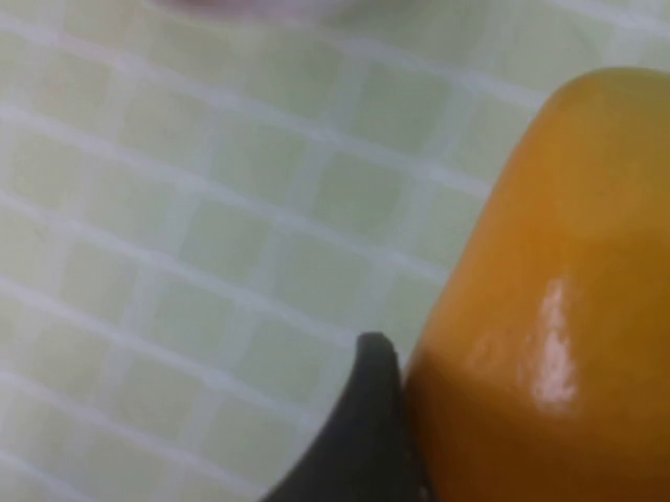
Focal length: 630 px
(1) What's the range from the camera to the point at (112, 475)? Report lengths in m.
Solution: It's about 0.303 meters away.
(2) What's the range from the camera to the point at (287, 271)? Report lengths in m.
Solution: It's about 0.278 meters away.
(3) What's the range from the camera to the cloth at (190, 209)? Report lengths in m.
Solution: It's about 0.284 meters away.
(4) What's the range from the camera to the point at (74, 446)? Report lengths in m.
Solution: It's about 0.306 meters away.
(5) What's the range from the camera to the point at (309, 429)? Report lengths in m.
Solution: It's about 0.282 meters away.
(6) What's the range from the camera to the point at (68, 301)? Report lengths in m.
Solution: It's about 0.299 meters away.
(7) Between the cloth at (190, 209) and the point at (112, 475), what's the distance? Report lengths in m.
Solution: Around 0.132 meters, point to point.
